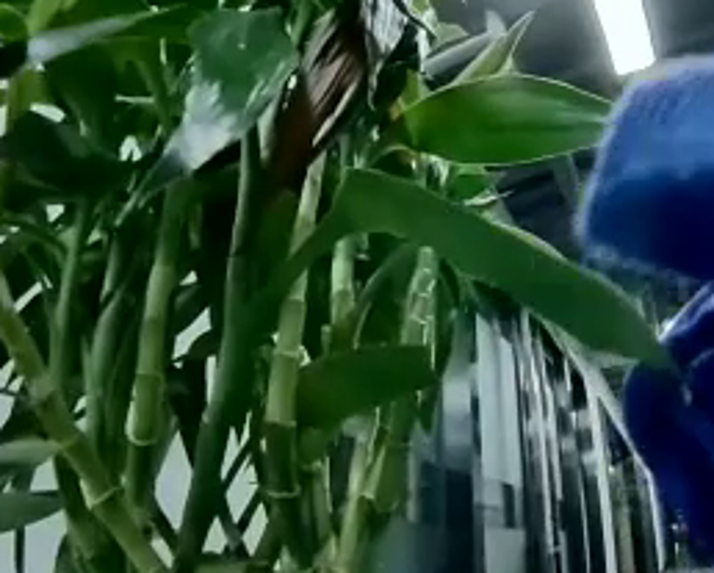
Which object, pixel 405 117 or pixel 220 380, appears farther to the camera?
pixel 405 117

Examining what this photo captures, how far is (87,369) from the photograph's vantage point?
0.863 ft

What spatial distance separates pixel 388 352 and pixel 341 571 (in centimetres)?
15.9

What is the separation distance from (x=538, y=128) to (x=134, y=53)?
0.878 ft

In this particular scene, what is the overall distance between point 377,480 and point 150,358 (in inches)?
6.24

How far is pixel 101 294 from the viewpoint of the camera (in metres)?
0.283

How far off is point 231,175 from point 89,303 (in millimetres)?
132

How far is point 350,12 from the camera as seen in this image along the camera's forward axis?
9.20 inches

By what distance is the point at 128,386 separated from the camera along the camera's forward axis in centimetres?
26.3

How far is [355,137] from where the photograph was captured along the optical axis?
1.056ft

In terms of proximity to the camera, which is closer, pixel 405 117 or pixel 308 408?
pixel 308 408

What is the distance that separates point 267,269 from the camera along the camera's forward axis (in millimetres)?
223

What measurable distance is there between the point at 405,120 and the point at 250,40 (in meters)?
0.177

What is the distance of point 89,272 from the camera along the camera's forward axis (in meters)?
0.286

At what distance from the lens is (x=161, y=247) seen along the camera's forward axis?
25.8 cm

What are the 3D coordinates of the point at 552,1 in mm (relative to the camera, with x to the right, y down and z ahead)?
(829, -1385, 1719)

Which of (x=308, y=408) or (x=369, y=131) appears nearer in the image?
(x=308, y=408)

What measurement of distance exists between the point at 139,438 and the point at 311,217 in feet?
0.503

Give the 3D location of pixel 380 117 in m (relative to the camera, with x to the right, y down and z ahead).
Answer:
(0.016, -0.134, 0.335)

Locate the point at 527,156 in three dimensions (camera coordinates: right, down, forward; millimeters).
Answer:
(100, -83, 244)

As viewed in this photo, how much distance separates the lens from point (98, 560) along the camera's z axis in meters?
0.195
